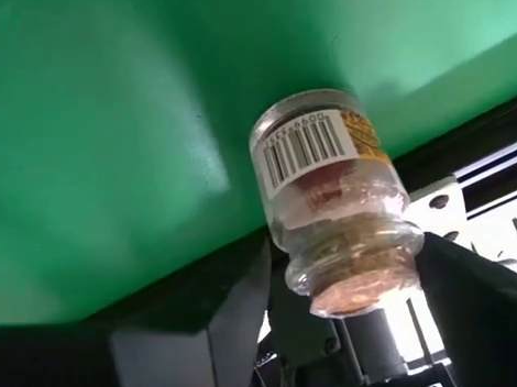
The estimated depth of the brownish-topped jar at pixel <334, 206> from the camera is 9 centimetres.
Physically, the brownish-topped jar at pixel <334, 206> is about 7 centimetres in length.
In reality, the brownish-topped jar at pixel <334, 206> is 4 centimetres wide.
